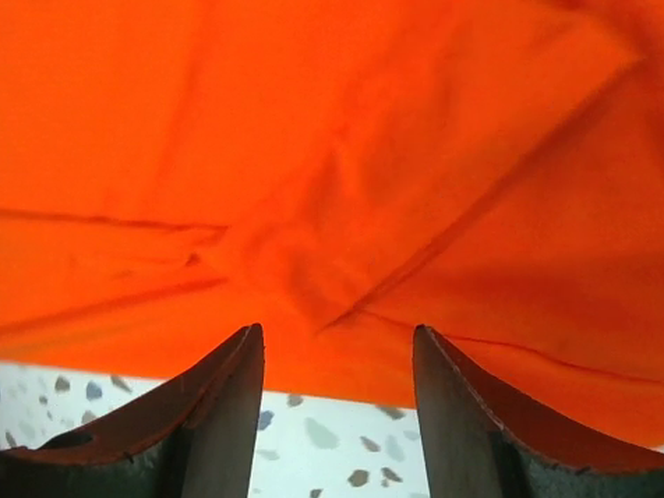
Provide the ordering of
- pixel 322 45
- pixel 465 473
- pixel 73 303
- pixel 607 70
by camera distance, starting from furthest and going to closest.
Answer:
1. pixel 73 303
2. pixel 322 45
3. pixel 607 70
4. pixel 465 473

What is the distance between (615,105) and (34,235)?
315 mm

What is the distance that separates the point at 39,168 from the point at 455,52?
0.806 ft

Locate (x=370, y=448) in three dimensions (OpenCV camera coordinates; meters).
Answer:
(0.019, 0.096, 0.260)

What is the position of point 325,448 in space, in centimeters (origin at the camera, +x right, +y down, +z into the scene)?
(-0.3, 10.1, 27.4)

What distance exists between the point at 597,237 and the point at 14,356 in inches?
14.89

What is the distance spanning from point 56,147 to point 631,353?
0.29 m

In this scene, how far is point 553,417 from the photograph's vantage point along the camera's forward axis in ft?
0.27

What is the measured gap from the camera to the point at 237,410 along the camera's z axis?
0.369 ft

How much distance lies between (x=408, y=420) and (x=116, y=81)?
0.21 m

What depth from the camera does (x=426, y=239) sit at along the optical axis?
0.685 ft

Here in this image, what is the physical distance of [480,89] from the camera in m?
0.19

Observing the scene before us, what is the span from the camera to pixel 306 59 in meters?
0.22

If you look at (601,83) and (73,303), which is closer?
(601,83)

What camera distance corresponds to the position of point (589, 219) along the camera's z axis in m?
0.18

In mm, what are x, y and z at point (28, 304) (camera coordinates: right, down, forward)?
(-197, 36, 356)

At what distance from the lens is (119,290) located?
1.012ft

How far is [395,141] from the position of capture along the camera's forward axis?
0.21 m

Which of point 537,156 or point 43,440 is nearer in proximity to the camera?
point 537,156

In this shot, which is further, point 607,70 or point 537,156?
point 537,156

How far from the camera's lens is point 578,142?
175mm

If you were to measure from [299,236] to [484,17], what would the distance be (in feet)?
0.36

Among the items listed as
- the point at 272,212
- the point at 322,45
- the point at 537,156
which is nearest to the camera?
the point at 537,156
